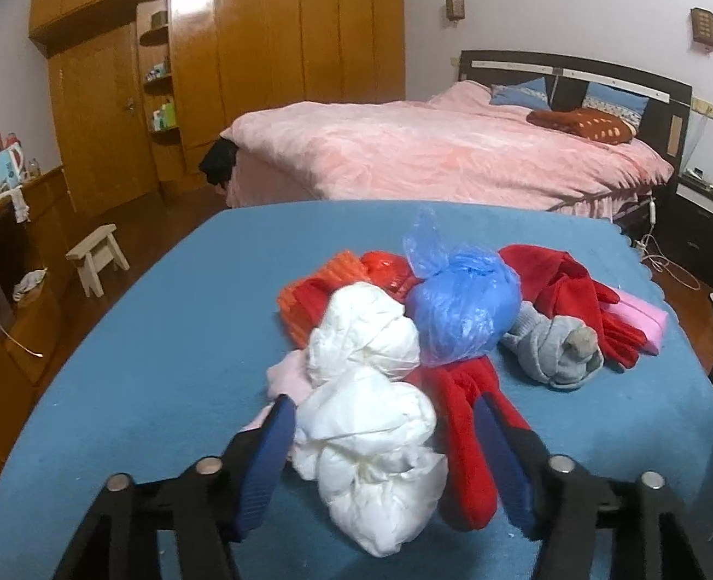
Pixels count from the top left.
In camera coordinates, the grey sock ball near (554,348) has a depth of 16.8 centimetres.
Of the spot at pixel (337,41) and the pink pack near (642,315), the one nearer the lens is the pink pack near (642,315).
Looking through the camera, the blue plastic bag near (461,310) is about 16.9 centimetres away.
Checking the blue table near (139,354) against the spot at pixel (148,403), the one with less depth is the spot at pixel (148,403).
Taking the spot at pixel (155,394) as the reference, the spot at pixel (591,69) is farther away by 122.7 centimetres.
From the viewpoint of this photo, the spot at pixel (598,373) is 18.2 centimetres away.
